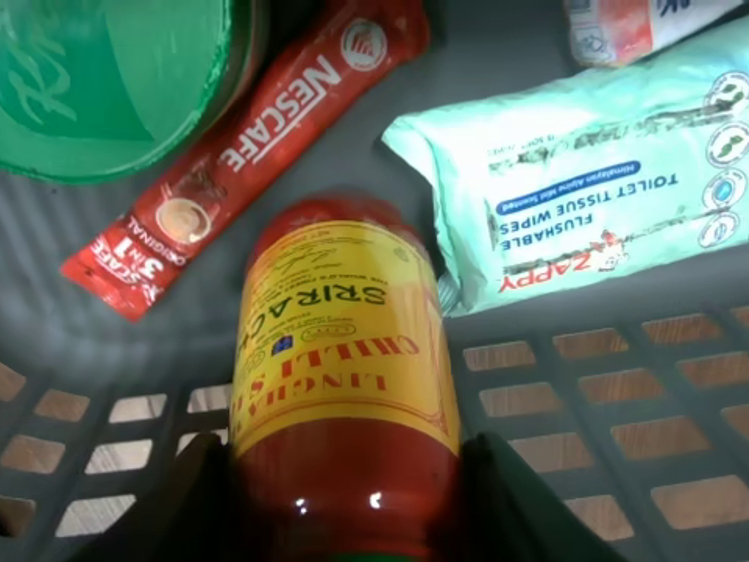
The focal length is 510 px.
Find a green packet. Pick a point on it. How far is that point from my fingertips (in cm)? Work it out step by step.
Where the fingertips would meet: pixel (347, 461), depth ≈ 9.5 cm
Green packet: pixel (603, 172), depth ≈ 15.9 cm
Ahead = object depth - fingertip depth = 15.9 - 9.5 = 6.4 cm
Right of the fingertips ≈ 8.0 cm
Down from the fingertips ≈ -6.8 cm
Straight-line distance = √(ahead² + right² + down²) = √(6.4² + 8.0² + (-6.8)²) = 12.3 cm
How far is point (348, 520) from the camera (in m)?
0.073
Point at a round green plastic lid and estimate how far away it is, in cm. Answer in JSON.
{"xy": [61, 86], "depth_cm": 8.9}
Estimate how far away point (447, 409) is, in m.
0.094
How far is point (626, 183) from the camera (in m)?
0.161
